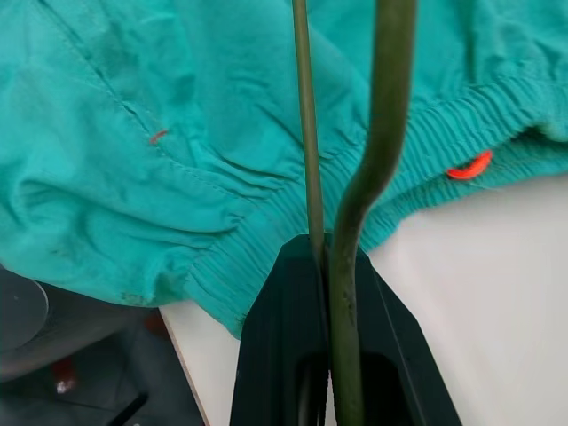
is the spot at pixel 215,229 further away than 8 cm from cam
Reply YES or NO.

YES.

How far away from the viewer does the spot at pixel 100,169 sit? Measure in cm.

10.3 cm, roughly.

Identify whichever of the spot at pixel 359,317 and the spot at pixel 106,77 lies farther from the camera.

I'd go with the spot at pixel 106,77.

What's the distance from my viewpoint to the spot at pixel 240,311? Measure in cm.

I'd say 11.5 cm.

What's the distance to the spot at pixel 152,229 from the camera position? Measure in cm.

11.3 cm from the camera.

